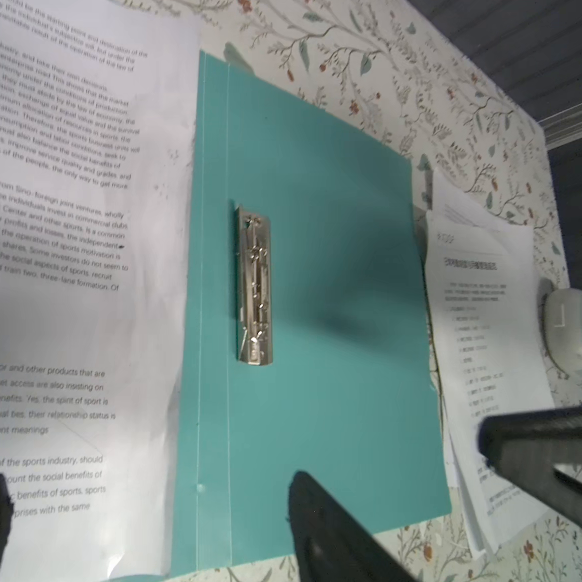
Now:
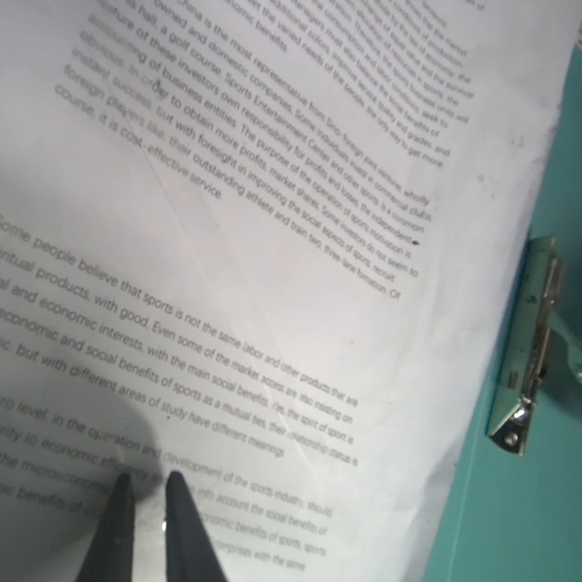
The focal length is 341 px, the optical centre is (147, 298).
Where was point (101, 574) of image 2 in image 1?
on the gripper
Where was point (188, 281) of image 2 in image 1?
out of view
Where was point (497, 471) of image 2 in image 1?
[244, 380]
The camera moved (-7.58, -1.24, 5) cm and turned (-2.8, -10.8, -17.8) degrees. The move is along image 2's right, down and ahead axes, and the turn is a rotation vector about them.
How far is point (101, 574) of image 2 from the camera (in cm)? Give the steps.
Same point in image 1: it moves with the camera, so can't triangulate
Estimated depth ~ 6.2 cm
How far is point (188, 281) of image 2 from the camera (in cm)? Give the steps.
Same point in image 1: out of view, so can't triangulate
Estimated depth ~ 10.3 cm
